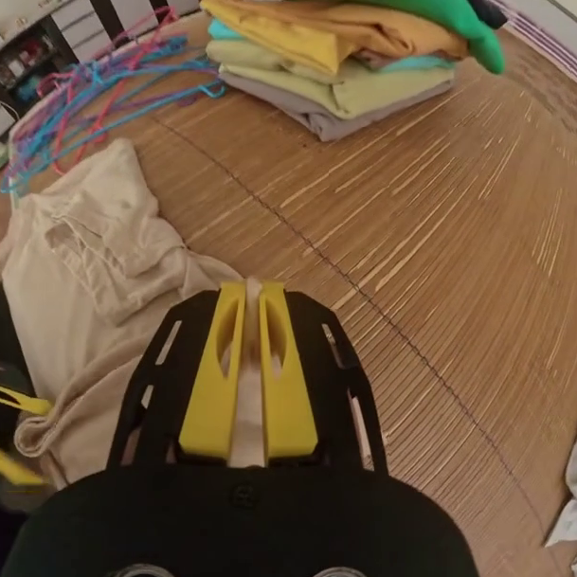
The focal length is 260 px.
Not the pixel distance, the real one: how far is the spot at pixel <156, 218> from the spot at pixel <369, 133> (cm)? The vector from the spot at pixel <156, 218> to the spot at pixel <369, 133> has a length of 32.3 cm.
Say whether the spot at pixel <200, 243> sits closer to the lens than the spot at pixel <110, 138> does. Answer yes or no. Yes.
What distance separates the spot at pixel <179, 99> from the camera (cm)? Along the camera's viewing axis, the spot at pixel <179, 99> is 39.2 cm out.
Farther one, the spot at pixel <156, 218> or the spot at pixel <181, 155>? Out of the spot at pixel <156, 218> and the spot at pixel <181, 155>, the one further from the camera is the spot at pixel <181, 155>.
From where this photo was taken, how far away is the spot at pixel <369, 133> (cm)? Judging by eye, the spot at pixel <369, 133> is 35.1 cm from the camera.
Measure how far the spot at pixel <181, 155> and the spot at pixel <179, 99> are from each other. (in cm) The spot at pixel <179, 99> lies at a distance from the spot at pixel <181, 155> of about 17.7 cm.
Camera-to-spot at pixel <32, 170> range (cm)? Looking through the camera, the spot at pixel <32, 170> is about 34.5 cm away.
